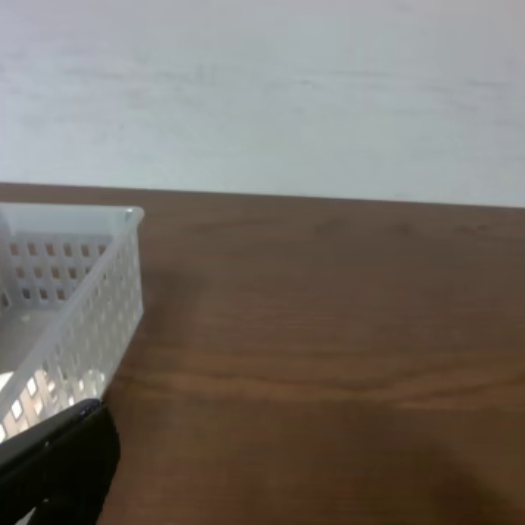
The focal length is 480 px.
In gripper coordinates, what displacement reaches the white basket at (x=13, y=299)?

25.8 centimeters to the left, then 11.5 centimeters down, then 26.2 centimeters forward

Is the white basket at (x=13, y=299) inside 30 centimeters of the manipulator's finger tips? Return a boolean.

false

